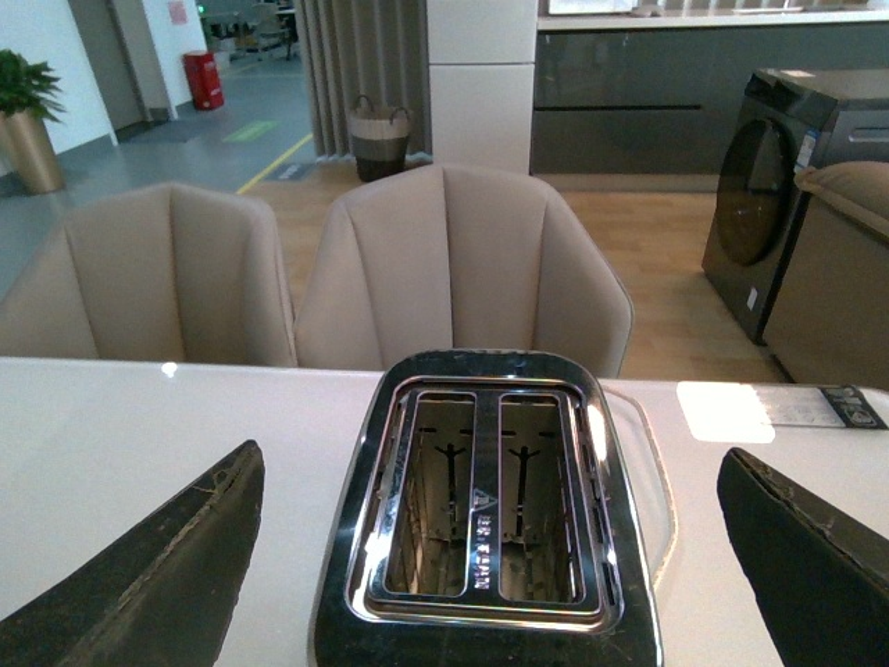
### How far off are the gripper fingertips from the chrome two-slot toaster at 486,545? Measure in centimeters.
18.1

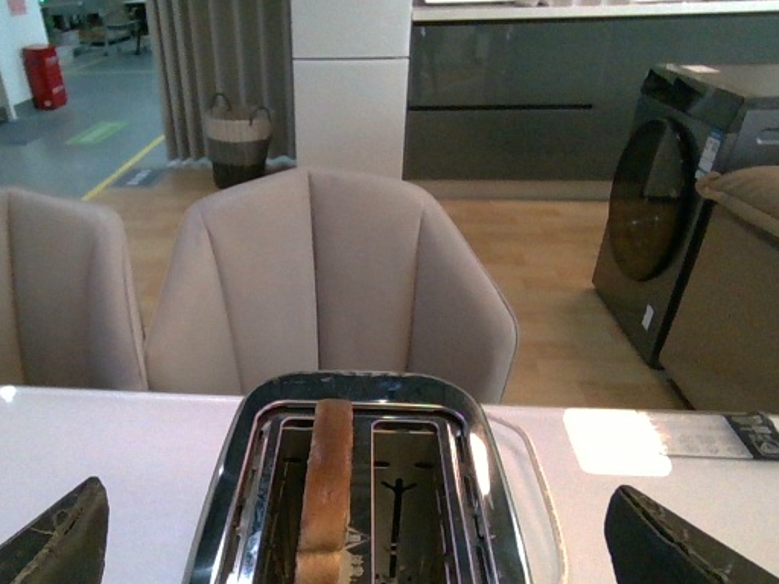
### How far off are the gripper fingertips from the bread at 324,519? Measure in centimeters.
15.8

